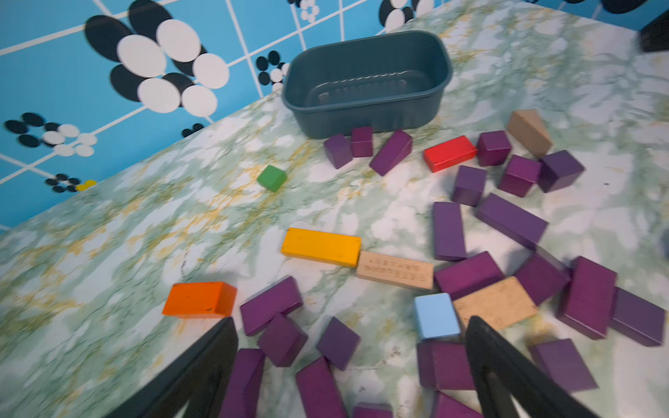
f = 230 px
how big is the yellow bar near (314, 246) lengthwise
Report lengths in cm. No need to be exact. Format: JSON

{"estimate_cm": 9}

